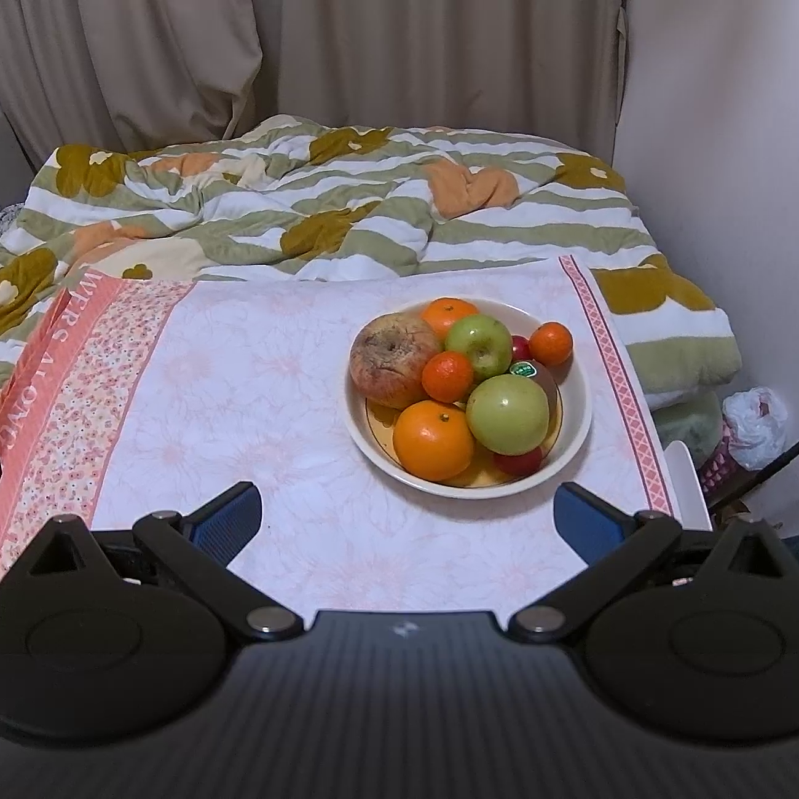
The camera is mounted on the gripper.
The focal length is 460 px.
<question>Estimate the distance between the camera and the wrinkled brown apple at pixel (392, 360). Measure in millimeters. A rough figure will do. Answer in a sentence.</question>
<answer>The camera is 332 mm from the wrinkled brown apple at pixel (392, 360).</answer>
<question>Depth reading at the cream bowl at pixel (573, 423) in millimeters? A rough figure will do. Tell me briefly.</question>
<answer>Looks like 345 mm.</answer>
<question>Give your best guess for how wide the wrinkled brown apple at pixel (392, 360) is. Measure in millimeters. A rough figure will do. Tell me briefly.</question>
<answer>Maybe 59 mm.</answer>
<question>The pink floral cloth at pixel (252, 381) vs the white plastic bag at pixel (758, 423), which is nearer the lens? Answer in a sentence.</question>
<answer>That's the pink floral cloth.</answer>
